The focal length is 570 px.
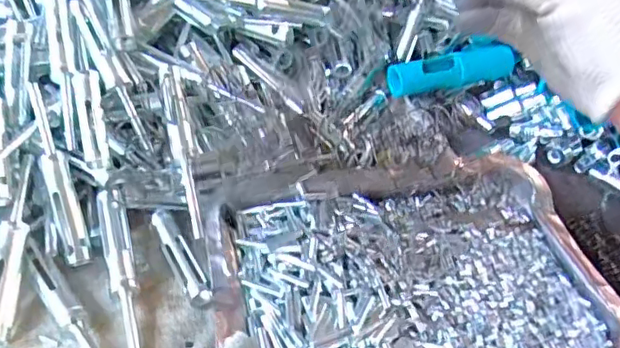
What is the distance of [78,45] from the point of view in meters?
0.427

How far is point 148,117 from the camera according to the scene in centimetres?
42.7

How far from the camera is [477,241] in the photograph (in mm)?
417

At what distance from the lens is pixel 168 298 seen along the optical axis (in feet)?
1.213

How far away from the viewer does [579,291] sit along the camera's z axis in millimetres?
379

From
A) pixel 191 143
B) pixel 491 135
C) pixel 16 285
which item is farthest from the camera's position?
pixel 491 135

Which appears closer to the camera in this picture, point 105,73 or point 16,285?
point 16,285

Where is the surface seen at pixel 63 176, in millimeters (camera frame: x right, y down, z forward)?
(-168, 2, 390)

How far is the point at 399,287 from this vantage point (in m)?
0.368

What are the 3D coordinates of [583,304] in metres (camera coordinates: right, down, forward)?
(0.178, 0.085, 0.373)

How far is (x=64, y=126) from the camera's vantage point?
409 millimetres

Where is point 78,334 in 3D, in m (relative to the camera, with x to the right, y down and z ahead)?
(-0.136, 0.094, 0.336)

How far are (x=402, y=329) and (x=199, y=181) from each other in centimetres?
16.8

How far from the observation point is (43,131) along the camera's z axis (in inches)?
15.56

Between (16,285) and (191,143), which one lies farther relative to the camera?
(191,143)

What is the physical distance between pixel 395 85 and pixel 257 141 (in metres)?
0.153

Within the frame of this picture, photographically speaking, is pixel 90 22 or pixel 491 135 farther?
pixel 491 135

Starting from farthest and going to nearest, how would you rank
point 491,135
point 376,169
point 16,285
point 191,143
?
point 491,135
point 376,169
point 191,143
point 16,285

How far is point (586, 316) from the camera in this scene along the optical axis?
36.8 centimetres

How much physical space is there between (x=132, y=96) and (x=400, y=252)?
226mm

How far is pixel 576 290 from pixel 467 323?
3.27 inches

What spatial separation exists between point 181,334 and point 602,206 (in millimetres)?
357

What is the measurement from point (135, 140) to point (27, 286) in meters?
0.122
